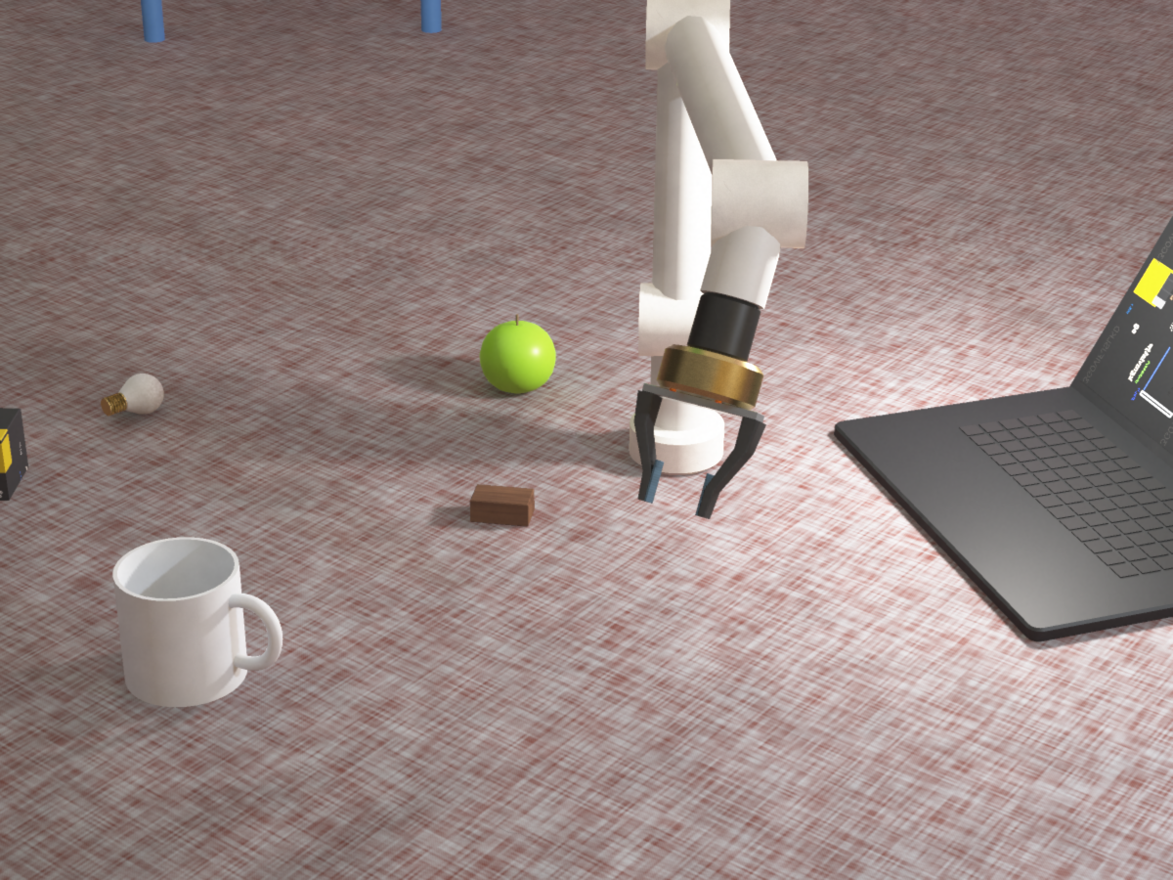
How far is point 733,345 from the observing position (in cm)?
144.4

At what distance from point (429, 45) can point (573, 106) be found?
0.325 meters

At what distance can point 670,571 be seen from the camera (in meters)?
1.614

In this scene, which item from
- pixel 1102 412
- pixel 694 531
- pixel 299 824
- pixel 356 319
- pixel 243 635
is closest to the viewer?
pixel 299 824

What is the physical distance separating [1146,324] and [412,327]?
0.685m

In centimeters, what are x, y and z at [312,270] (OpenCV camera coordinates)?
(-28.1, -17.4, 214.4)

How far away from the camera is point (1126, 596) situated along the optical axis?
5.121 ft

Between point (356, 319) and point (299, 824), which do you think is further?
point (356, 319)

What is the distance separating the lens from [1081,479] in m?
1.722

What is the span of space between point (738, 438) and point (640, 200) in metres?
0.923

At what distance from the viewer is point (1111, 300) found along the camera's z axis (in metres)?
2.084

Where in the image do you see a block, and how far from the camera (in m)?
[501,505], 1.669 m

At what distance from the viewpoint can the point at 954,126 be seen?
8.386 feet

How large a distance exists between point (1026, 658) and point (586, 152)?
112.7 centimetres

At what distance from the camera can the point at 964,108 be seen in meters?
2.620

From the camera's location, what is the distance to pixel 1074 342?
6.542ft

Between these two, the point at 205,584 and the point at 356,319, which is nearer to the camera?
the point at 205,584

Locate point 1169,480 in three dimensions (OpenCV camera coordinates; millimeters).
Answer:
(481, 33, 1724)

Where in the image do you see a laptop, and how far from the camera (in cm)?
(1053,477), 172.5 cm
